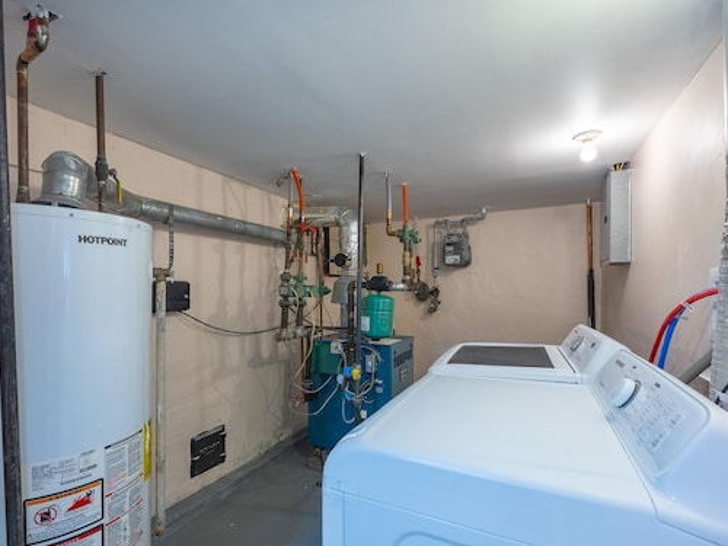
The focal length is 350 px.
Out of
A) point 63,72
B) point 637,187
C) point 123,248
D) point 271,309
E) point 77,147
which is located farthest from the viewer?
point 271,309

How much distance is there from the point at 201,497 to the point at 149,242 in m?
1.73

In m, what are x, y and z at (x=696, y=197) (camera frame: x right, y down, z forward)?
(1.19, -0.27, 1.27)

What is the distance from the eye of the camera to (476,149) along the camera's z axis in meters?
1.99

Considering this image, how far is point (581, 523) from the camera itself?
542 mm

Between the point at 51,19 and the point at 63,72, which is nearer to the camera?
the point at 51,19

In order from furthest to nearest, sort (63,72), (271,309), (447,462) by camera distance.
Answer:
1. (271,309)
2. (63,72)
3. (447,462)

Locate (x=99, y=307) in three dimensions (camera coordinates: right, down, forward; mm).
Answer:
(-722, 98, 936)

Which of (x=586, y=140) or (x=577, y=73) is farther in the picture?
(x=586, y=140)

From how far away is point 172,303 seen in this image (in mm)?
1802

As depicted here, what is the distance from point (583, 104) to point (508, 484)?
157 cm

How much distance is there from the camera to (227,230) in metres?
2.22

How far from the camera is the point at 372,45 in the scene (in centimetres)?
114

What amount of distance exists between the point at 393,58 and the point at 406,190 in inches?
61.3

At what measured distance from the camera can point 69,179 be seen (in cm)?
105

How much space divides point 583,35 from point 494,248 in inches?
102

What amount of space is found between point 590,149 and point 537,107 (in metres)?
0.51

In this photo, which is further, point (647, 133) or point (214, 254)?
point (214, 254)

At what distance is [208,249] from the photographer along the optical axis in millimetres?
2240

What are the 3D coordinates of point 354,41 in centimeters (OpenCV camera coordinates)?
(-3, -72, 112)

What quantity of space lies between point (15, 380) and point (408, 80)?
1.47 m

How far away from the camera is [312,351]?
259 centimetres

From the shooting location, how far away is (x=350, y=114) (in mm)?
1585
